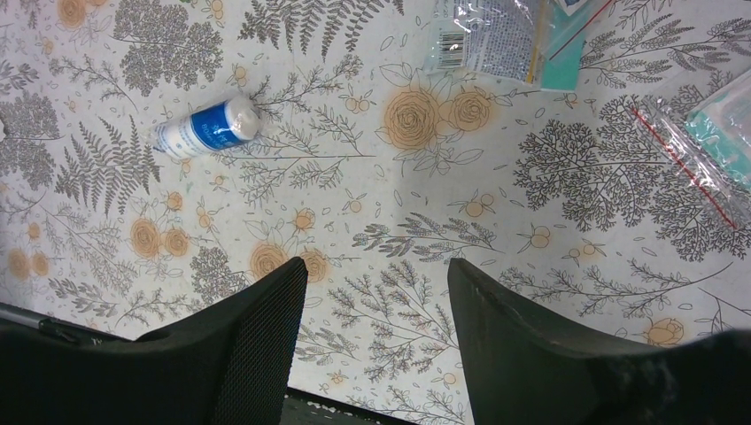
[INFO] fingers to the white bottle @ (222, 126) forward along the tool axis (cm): 15.9
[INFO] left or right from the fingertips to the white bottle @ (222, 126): left
